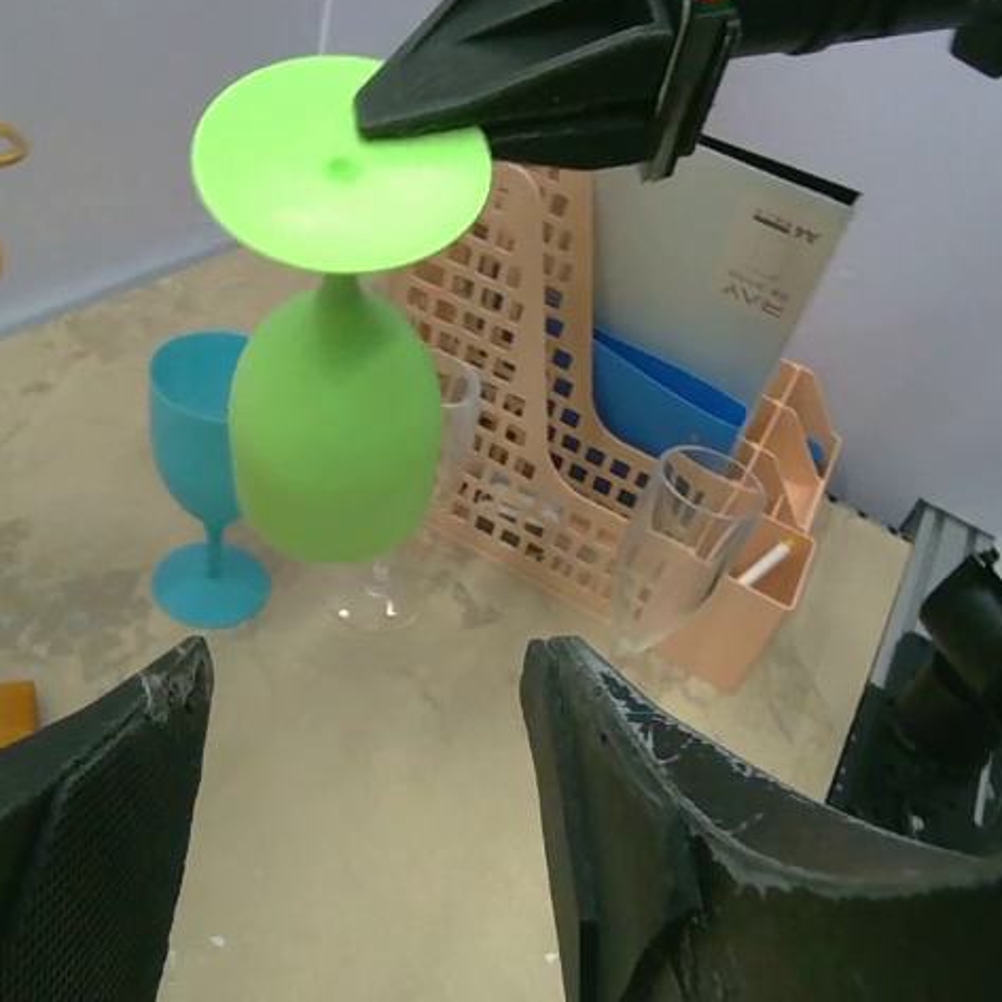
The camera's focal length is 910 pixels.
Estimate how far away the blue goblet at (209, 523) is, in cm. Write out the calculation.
Actual span ≈ 18.5 cm
Edges: (207, 331), (211, 628)
Span in pixels = √((211 - 207)² + (628 - 331)²) = 297 px
Depth = focal length · actual span / span in pixels = 910 · 18.5 / 297 = 56.7 cm
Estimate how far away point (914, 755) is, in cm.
59.2
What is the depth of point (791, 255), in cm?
52.8
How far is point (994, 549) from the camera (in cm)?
53.4
